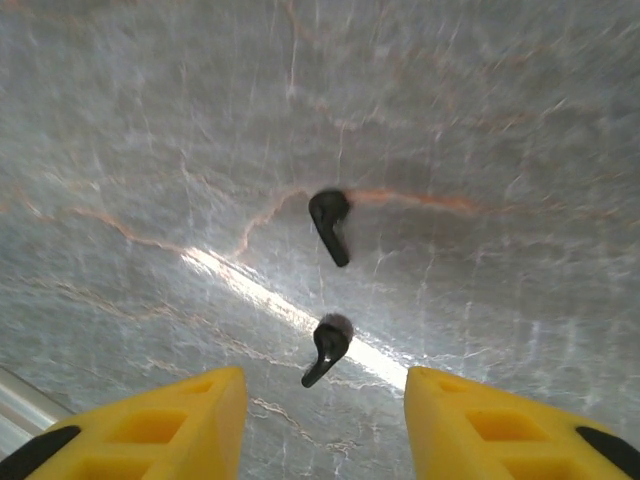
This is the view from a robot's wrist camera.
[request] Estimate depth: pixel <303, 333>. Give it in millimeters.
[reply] 177mm
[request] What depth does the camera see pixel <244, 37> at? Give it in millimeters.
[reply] 165mm
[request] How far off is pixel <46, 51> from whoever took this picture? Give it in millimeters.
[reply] 187mm
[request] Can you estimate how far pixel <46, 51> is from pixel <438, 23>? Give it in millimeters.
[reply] 182mm
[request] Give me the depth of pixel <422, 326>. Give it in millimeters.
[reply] 165mm
